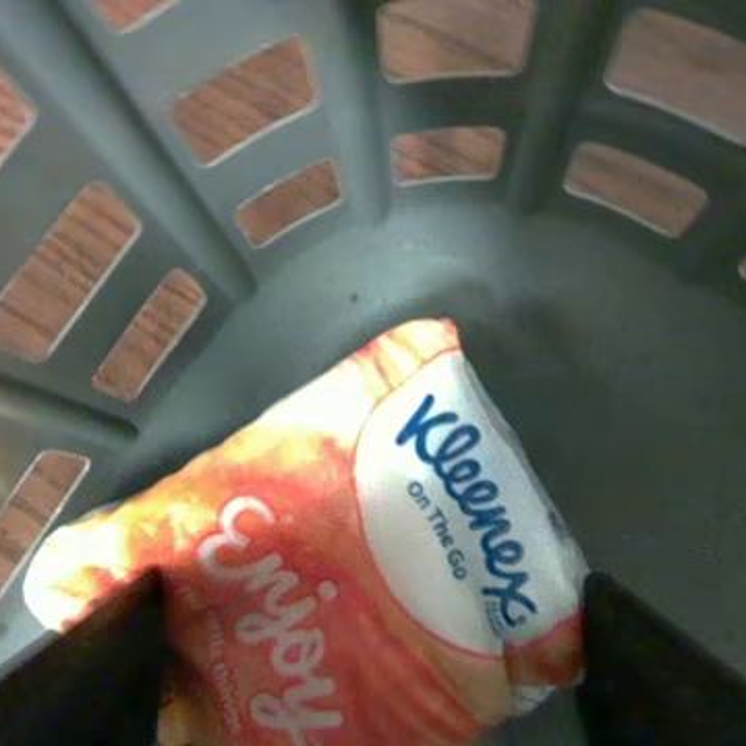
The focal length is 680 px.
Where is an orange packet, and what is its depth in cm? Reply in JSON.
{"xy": [359, 546], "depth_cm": 9.0}
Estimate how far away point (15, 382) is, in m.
0.082
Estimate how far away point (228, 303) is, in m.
0.110
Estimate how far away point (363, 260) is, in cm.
11.8
